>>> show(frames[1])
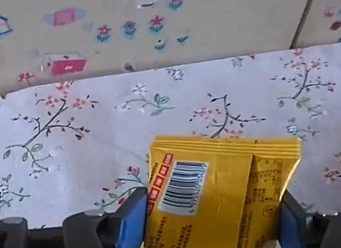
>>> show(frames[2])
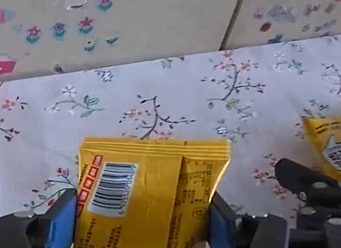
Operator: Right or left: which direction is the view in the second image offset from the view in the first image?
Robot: right
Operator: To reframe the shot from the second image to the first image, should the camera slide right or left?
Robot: left
